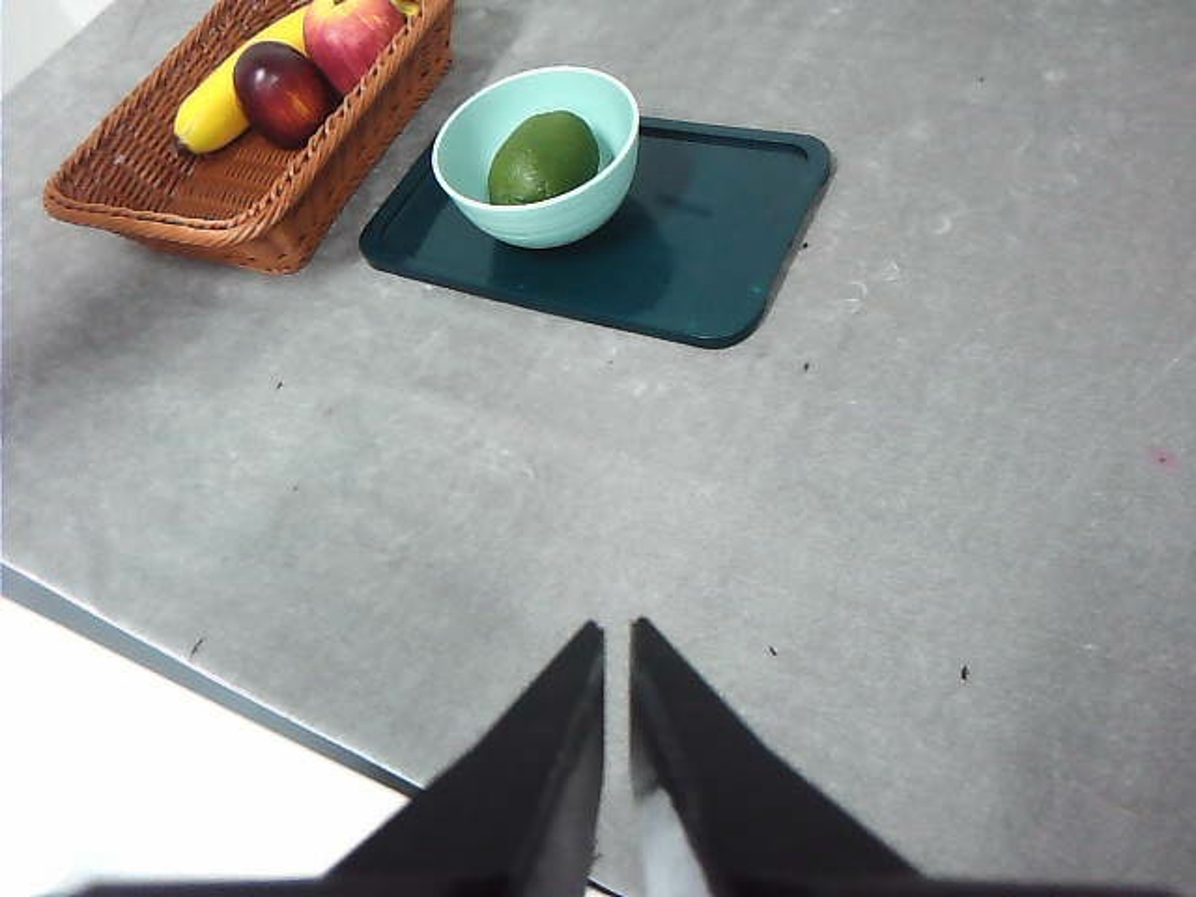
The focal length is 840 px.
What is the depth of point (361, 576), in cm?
41.2
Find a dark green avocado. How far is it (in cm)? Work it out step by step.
Location: (541, 159)
Edge pixels: (490, 174), (595, 139)
Apparent size = √((595 - 490)² + (174 - 139)²) = 111 px
Real size ≈ 6.2 cm
Distance = focal length · real size / apparent size = 840 · 6.2 / 111 = 46.9 cm
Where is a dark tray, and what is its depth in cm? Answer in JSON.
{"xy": [711, 234], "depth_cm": 48.7}
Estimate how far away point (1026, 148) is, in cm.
47.9
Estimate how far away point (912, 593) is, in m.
0.355
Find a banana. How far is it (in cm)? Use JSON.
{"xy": [227, 103], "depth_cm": 58.1}
